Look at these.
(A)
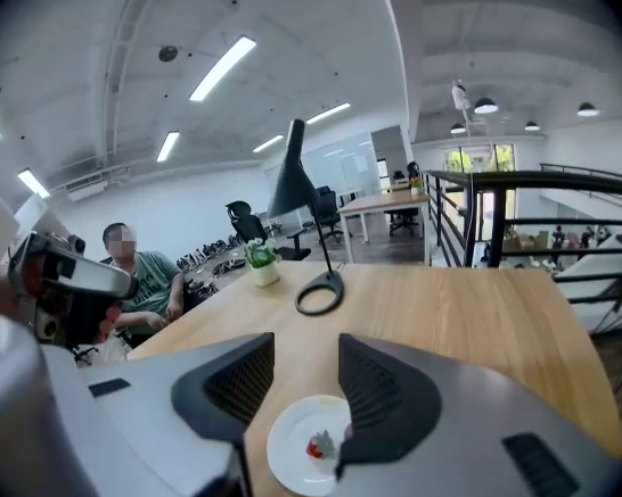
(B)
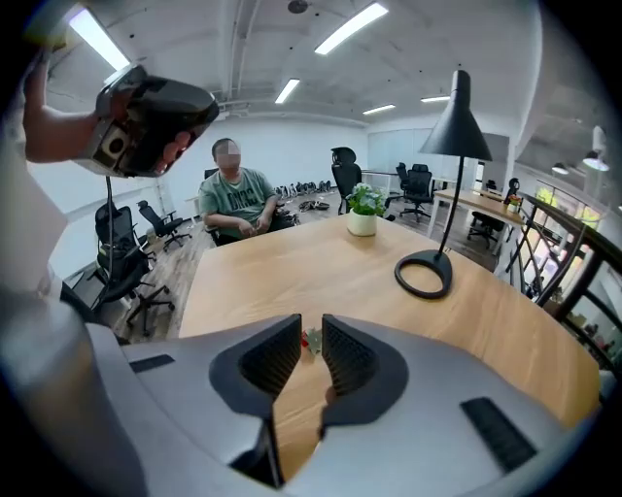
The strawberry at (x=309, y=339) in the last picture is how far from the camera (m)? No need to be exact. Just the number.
0.2

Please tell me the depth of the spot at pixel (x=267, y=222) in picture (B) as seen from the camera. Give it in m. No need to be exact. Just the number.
1.1

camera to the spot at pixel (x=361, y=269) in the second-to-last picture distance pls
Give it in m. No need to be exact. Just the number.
0.6

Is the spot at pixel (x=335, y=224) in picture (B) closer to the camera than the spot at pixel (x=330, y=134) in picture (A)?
yes

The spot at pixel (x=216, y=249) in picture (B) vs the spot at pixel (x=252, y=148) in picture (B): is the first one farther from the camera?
no

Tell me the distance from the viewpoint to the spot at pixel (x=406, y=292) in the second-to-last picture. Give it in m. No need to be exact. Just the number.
0.4

